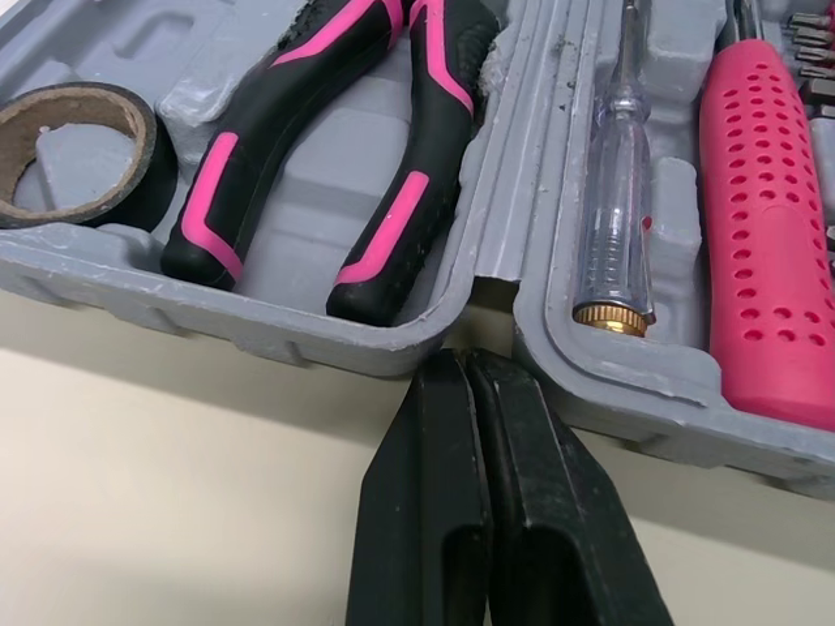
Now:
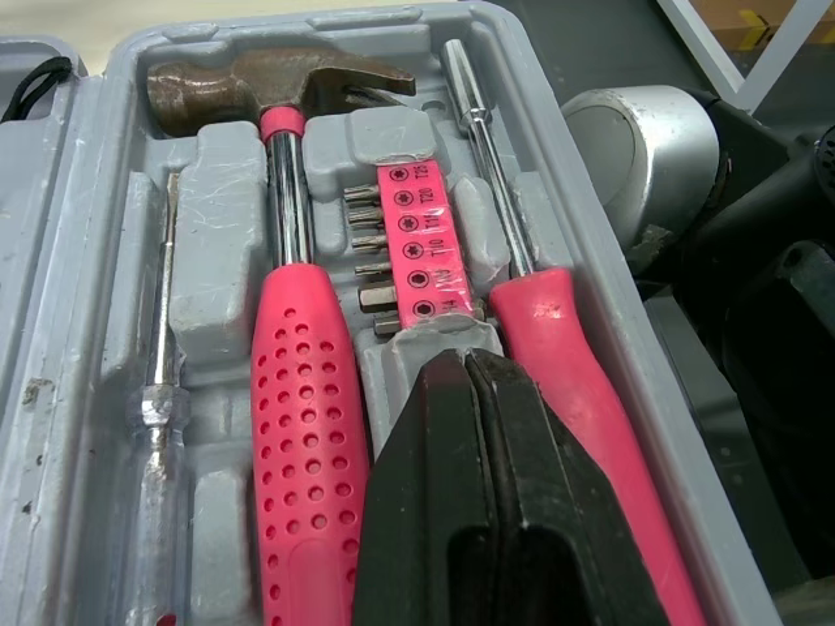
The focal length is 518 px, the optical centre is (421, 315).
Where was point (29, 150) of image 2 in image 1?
out of view
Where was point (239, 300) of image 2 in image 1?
[710, 50]
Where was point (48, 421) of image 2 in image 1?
[574, 65]
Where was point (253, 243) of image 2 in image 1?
[722, 19]
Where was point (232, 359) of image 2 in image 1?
[680, 100]
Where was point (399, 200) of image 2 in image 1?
out of view
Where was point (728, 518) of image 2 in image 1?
out of view
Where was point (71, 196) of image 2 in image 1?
out of view
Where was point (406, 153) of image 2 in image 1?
out of view
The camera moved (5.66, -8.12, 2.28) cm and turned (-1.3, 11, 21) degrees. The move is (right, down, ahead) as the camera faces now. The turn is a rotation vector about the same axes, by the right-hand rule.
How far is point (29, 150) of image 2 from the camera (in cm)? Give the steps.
Same point in image 1: out of view, so can't triangulate
Estimated depth ≈ 12.6 cm
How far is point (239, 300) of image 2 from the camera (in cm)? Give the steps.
Same point in image 1: (710, 50)
Lens distortion: small
Corrected for the turn = (710, 50) rotated by (1.3, -11, -21) degrees = (489, -12)
Disparity in y = -12 - 300 = -312 px
Pixels from centre = -12 - 315 = -327 px
Depth = (focal length · move down - pixels from centre · move ahead) / disparity = (518 · (-8.12) - (-327) · 2.28) / (-312) = (-4206.16 - (-745.56)) / (-312) = -3460.6 / (-312) = 11.1 cm
